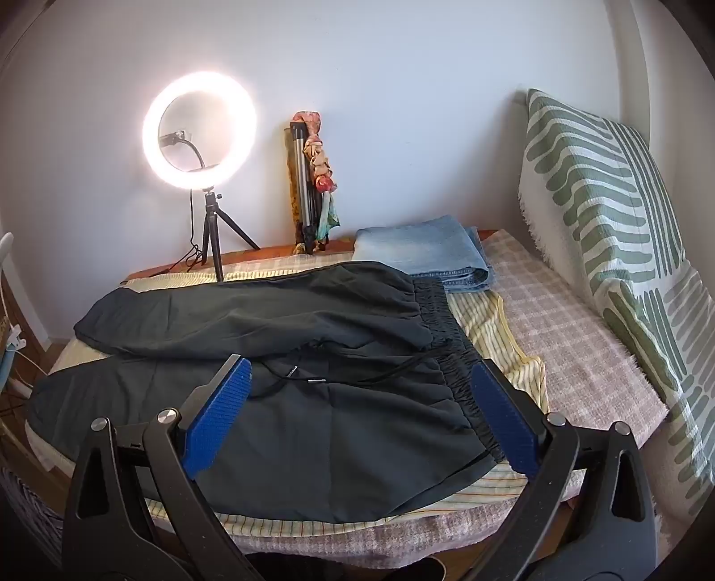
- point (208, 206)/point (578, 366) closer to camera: point (578, 366)
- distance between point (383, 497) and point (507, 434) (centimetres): 15
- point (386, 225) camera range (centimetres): 67
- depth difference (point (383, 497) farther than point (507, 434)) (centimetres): 9
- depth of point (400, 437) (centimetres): 22
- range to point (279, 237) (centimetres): 67
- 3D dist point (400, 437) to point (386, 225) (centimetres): 54
